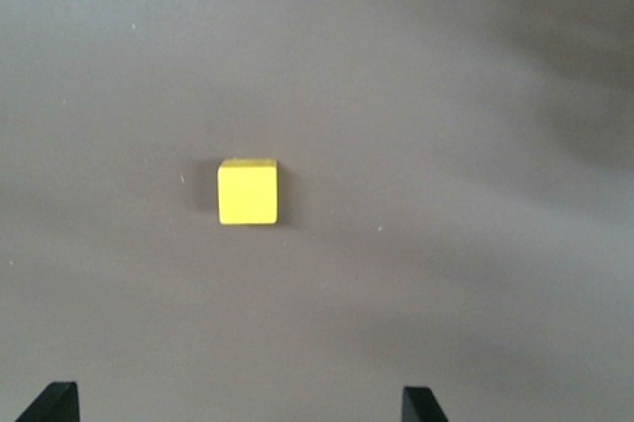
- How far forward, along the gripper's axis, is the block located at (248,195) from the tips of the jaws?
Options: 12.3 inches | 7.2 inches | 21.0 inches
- 12.3 inches
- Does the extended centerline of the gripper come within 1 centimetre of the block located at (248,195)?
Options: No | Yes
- No
